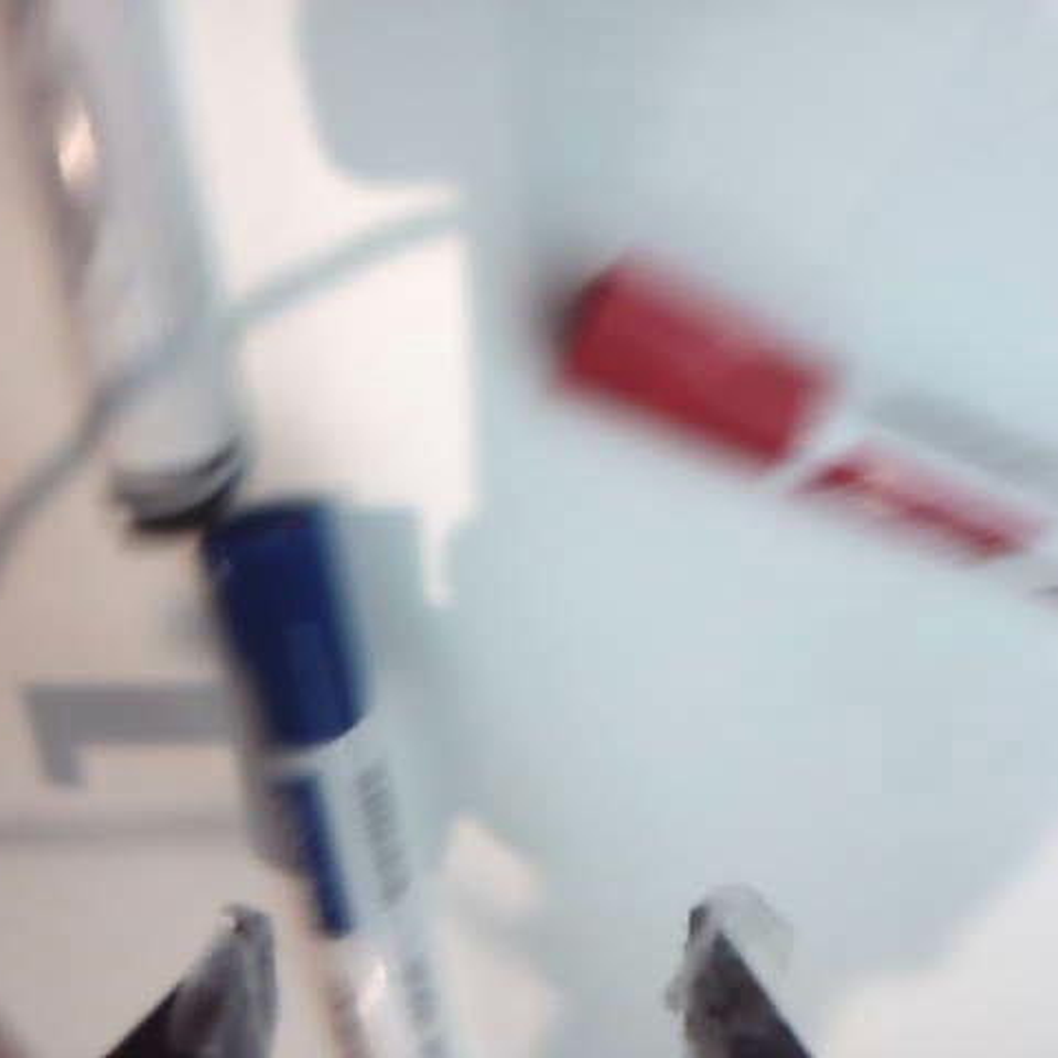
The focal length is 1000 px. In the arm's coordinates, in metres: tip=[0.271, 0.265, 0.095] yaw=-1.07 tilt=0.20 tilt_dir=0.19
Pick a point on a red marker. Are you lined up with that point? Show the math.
Red marker: at (743, 395)
Spot straight below the gripper: (501, 631)
Gap right in the picture ≈ 0.031 m
Gap up in the picture ≈ 0.041 m
Picture right, in the arm's axes = (cos(yaw), sin(yaw)) = (cos(-1.07), sin(-1.07)) = (0.480, -0.877)
Picture up, in the arm's axes = (-sin(yaw), cos(yaw)) = (0.877, 0.480)
Move = gap right · picture right + gap up · picture up = 0.031 · (0.480, -0.877) + 0.041 · (0.877, 0.480) = (0.051, -0.008) m
Goal = tip + move = (0.271, 0.265) + (0.051, -0.008) = (0.322, 0.257) m
Distance to move = √(0.051² + (-0.008)²) = 0.052 m
Lined up (within 0.02 m)? 0.052 ≥ 0.02, so no
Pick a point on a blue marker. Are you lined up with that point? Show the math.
Blue marker: at (314, 730)
Spot straight below the gripper: (501, 631)
Gap right in the picture ≈ -0.026 m
Gap up in the picture ≈ -0.011 m
Picture right, in the arm's axes = (cos(yaw), sin(yaw)) = (cos(-1.07), sin(-1.07)) = (0.480, -0.877)
Picture up, in the arm's axes = (-sin(yaw), cos(yaw)) = (0.877, 0.480)
Move = gap right · picture right + gap up · picture up = -0.026 · (0.480, -0.877) + (-0.011) · (0.877, 0.480) = (-0.022, 0.018) m
Goal = tip + move = (0.271, 0.265) + (-0.022, 0.018) = (0.249, 0.283) m
Distance to move = √((-0.022)² + 0.018²) = 0.028 m
Lined up (within 0.02 m)? 0.028 ≥ 0.02, so no
